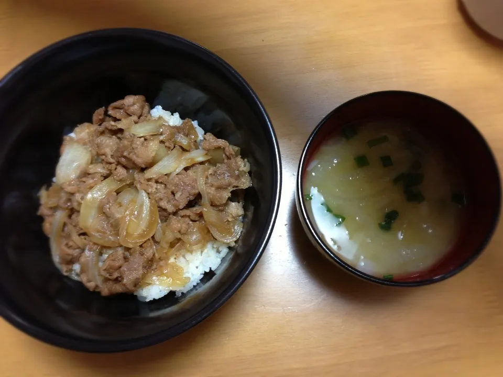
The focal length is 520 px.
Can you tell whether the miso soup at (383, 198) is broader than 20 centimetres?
no

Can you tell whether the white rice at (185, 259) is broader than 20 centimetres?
no

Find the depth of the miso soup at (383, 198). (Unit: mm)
approximately 300 millimetres

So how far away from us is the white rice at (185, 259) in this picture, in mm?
approximately 307 millimetres

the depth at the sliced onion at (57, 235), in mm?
approximately 311 millimetres

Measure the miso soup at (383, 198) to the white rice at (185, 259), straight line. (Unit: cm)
approximately 12.0 centimetres

